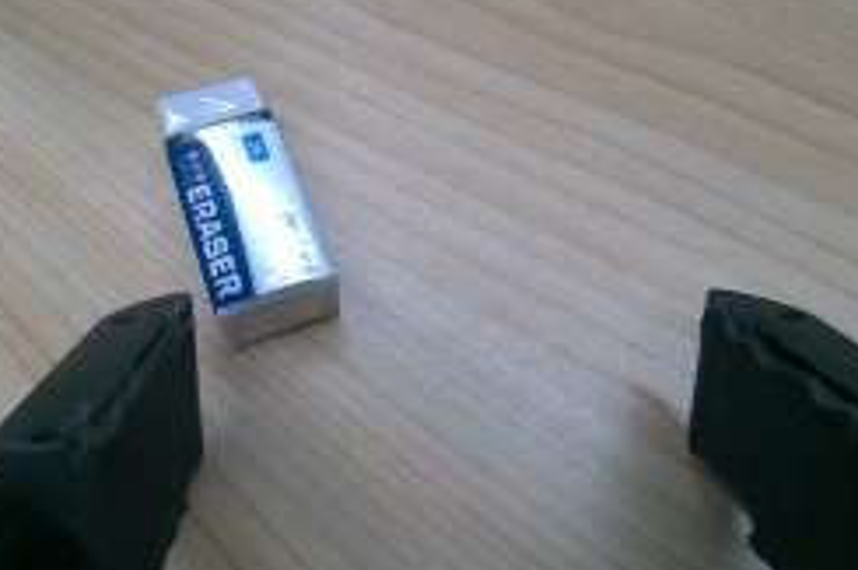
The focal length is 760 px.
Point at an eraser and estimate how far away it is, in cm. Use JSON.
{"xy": [253, 236], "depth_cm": 10.6}
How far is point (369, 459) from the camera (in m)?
0.103
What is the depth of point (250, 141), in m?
0.115
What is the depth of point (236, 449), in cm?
10.4
